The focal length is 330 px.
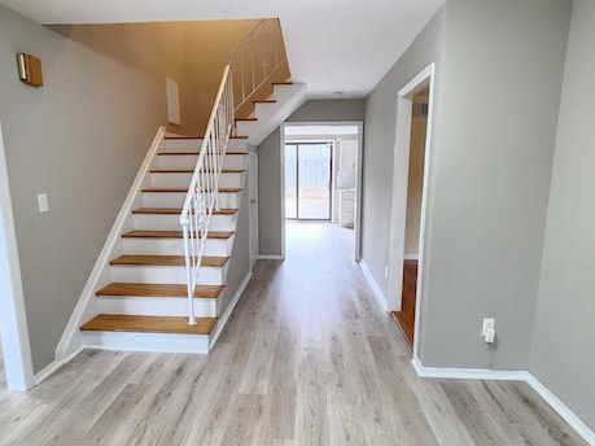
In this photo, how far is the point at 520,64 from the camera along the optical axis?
1883mm

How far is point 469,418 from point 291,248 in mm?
4087

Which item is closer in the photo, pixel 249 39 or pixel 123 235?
pixel 123 235

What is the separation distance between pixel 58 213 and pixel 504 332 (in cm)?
301

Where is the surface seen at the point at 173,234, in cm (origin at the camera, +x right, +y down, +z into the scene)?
(-119, 10, 306)

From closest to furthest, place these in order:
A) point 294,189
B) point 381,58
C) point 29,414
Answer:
point 29,414 → point 381,58 → point 294,189

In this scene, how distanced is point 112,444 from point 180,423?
0.33 m

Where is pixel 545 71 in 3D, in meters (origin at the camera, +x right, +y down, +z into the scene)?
(1.35, -0.83, 1.88)

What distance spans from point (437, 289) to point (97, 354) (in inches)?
94.9

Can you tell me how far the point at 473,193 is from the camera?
1.99 meters

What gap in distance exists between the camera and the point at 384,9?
195cm

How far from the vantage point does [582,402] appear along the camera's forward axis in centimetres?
174

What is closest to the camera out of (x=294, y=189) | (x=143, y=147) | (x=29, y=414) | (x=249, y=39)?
(x=29, y=414)

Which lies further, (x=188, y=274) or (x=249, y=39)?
(x=249, y=39)

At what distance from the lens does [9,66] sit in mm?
1788

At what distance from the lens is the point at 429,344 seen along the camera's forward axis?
84.7 inches

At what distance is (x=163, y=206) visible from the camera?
3.39m

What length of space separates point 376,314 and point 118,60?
335 centimetres

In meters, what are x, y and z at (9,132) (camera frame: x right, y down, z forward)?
(-1.64, -0.51, 1.78)

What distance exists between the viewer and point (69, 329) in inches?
89.7

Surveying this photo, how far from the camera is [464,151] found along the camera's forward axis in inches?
77.1

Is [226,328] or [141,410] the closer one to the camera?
[141,410]

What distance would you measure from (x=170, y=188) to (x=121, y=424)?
2.37 metres
